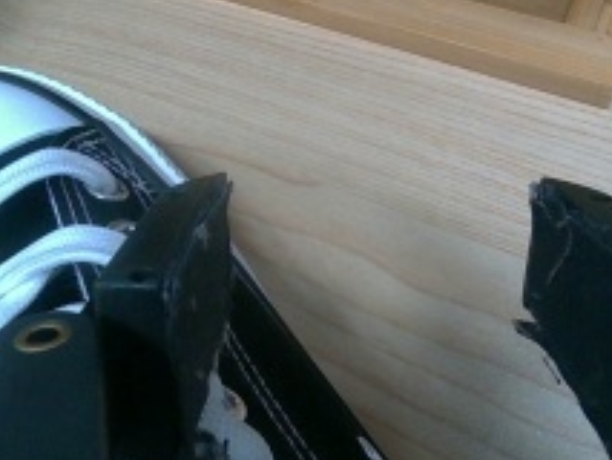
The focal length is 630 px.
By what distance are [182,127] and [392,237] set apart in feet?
0.251

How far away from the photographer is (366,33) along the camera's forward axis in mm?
207

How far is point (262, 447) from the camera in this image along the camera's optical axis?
9.2cm

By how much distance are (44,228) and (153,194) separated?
0.024 m

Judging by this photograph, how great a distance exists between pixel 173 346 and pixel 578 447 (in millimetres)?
111

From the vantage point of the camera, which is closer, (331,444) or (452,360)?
(331,444)

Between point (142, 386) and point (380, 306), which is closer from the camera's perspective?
point (142, 386)

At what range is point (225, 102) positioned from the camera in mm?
202

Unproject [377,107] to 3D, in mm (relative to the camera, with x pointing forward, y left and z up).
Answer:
(195, -23, 39)

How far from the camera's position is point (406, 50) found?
8.04 inches

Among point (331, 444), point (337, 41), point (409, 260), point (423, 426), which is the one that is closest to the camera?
point (331, 444)

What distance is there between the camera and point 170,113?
202 millimetres

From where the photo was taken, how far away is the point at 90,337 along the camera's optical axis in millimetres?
69

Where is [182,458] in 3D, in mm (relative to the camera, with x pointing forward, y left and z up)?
(77, 15, -27)

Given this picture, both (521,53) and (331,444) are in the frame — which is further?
(521,53)

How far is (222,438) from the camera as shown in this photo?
8.7 cm

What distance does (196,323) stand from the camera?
81 millimetres

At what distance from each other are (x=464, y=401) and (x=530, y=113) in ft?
0.298

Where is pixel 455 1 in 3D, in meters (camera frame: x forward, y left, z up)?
(0.200, -0.049, 0.075)

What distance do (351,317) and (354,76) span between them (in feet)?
0.271

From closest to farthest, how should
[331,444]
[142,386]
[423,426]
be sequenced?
[142,386], [331,444], [423,426]

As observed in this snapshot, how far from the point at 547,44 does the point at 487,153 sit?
41 mm

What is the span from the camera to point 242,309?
112mm
